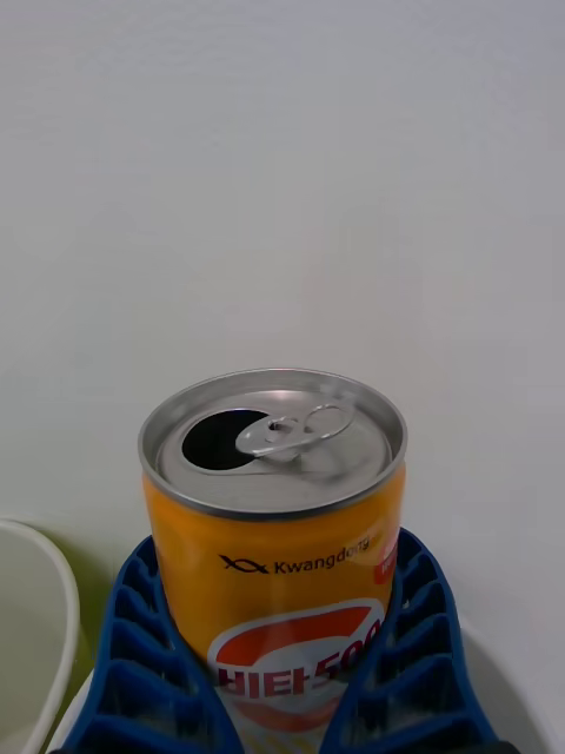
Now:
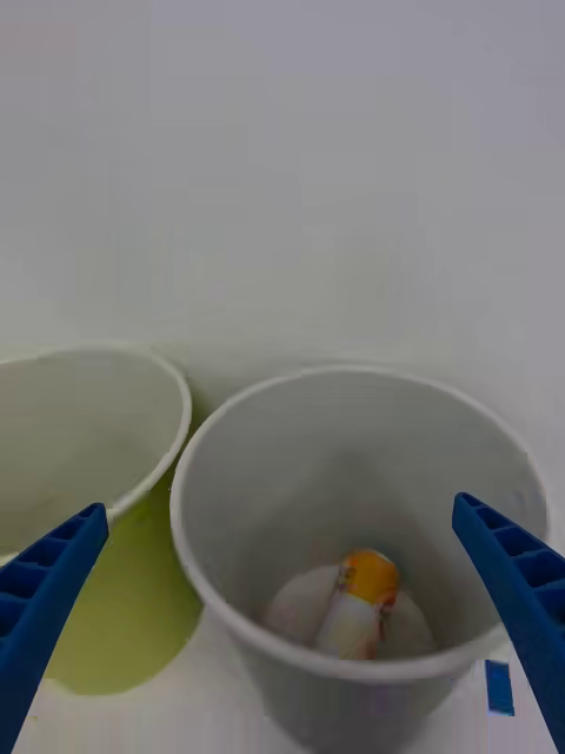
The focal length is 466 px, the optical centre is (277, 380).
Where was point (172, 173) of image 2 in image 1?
[36, 311]
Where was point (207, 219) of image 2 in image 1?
[89, 366]
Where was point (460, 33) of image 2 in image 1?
[402, 128]
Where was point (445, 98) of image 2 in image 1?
[390, 209]
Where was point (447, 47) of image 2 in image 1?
[387, 145]
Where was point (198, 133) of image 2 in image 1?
[64, 260]
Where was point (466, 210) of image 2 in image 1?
[430, 348]
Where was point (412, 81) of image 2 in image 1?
[343, 189]
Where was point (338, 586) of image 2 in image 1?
out of view
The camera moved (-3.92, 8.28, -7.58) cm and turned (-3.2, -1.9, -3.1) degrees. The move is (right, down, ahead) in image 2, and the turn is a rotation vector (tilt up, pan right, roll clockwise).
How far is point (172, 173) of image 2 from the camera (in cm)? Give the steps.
In image 1: (36, 311)
Lens distortion: small
Corrected for the turn = (36, 311) rotated by (3.2, 1.9, 3.1) degrees = (58, 273)
Disparity in x = 58 − 172 = -114 px
Pixels from centre = 58 − 277 = -219 px
Depth = (focal length × move right − pixels from centre × move ahead) ÷ disparity = (466 × (-3.92) − (-219) × (-7.58)) ÷ (-114) = (-1826.72 − 1660.02) ÷ (-114) = -3486.74 ÷ (-114) = 30.6 cm
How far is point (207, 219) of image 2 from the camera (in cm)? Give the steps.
In image 1: (89, 366)
Lens distortion: small
Corrected for the turn = (89, 366) rotated by (3.2, 1.9, 3.1) degrees = (108, 331)
Disparity in y = 331 − 219 = 112 px
Pixels from centre = 331 − 380 = -49 px
Depth = (focal length × move down − pixels from centre × move ahead) ÷ disparity = (466 × 8.28 − (-49) × (-7.58)) ÷ 112 = (3858.48 − 371.42) ÷ 112 = 3487.06 ÷ 112 = 31.1 cm
